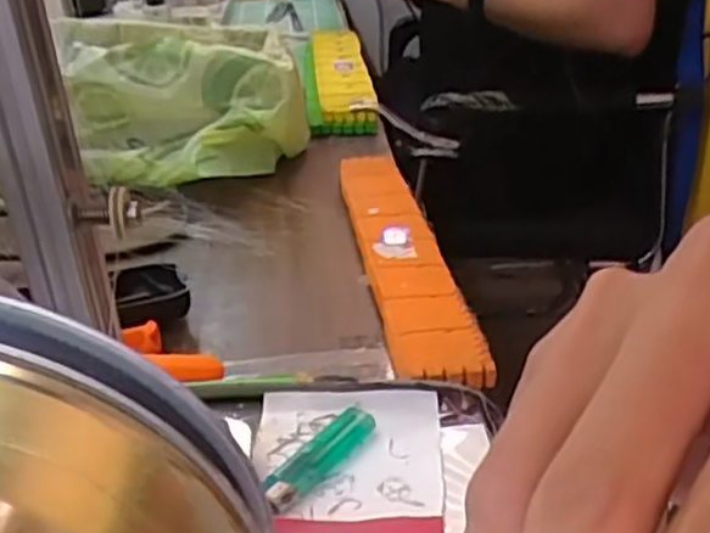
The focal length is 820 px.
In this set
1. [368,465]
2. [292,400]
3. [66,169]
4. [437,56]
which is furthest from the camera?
[437,56]

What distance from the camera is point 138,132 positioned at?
2.437 feet

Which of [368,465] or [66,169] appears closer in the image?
[66,169]

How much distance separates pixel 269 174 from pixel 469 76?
0.497 m

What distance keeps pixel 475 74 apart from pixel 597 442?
3.583 ft

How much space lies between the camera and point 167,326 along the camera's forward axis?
1.730 feet

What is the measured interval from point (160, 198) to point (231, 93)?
112 mm

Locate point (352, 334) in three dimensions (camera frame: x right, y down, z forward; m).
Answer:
(-0.001, 0.044, 0.524)

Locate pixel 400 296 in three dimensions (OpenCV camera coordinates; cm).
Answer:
(3.0, 2.0, 53.8)

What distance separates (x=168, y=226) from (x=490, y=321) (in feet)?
3.692

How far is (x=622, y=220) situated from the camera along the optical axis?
1.243 meters

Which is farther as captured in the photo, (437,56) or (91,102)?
(437,56)

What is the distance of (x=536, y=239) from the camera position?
1.240m

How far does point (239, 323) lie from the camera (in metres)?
0.539

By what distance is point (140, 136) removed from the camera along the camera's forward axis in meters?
0.745

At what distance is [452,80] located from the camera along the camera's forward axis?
3.807 ft

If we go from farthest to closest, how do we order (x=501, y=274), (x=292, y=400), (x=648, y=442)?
(x=501, y=274)
(x=292, y=400)
(x=648, y=442)

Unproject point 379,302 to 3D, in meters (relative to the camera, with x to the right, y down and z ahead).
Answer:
(0.017, 0.024, 0.539)

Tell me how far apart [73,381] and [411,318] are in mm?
389

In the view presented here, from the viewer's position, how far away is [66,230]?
32.2cm

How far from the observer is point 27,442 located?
0.132m

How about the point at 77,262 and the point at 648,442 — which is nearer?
the point at 648,442

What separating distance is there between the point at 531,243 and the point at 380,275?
0.723 meters
